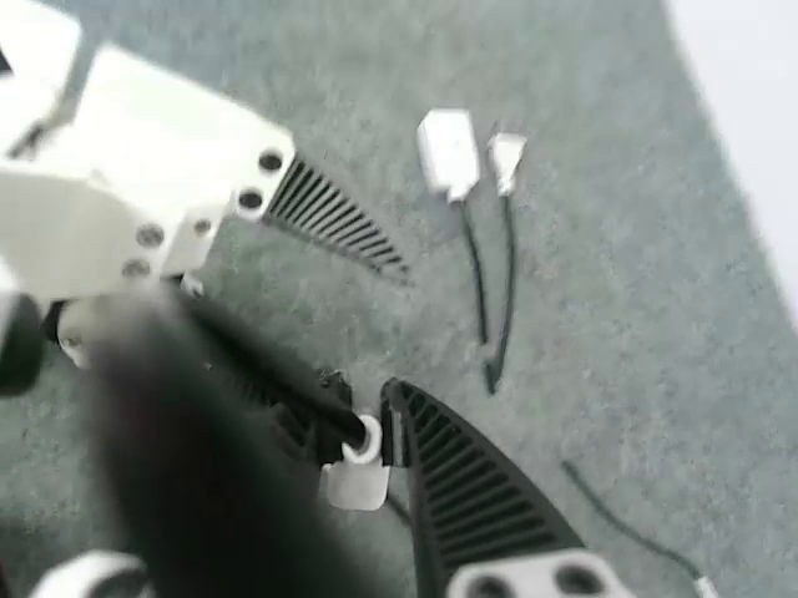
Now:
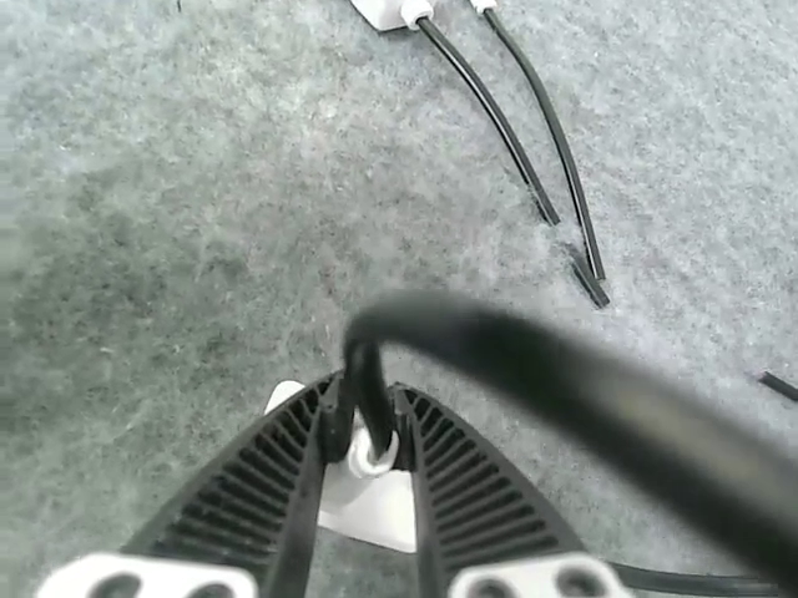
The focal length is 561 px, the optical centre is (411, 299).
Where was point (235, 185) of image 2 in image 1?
[321, 268]
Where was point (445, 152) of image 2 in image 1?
[442, 280]
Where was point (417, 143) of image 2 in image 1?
[428, 270]
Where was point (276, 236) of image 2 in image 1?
[332, 302]
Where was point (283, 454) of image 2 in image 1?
on the gripper
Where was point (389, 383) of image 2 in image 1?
[361, 399]
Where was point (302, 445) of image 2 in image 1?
on the gripper
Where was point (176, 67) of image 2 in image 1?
hidden
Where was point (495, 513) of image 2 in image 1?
on the gripper
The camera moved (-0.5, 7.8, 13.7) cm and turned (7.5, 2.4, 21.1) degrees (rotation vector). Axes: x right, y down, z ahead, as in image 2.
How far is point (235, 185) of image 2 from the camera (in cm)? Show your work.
In image 1: (321, 268)
Lens distortion: small
Corrected for the turn = (321, 268) rotated by (-7.5, -2.4, -21.1) degrees = (305, 379)
Disparity in y = 379 - 185 = 194 px
Pixels from centre = 379 - 299 = 80 px
Depth = (focal length * move down - pixels from centre * move ahead) / disparity = (561 * 7.8 - 80 * 13.7) / 194 = (4375.8 - 1096) / 194 = 3279.8 / 194 = 16.9 cm
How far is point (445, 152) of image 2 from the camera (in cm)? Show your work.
In image 1: (442, 280)
Lens distortion: small
Corrected for the turn = (442, 280) rotated by (-7.5, -2.4, -21.1) degrees = (423, 346)
Disparity in y = 346 - 152 = 194 px
Pixels from centre = 346 - 299 = 47 px
Depth = (focal length * move down - pixels from centre * move ahead) / disparity = (561 * 7.8 - 47 * 13.7) / 194 = (4375.8 - 643.9) / 194 = 3731.9 / 194 = 19.2 cm
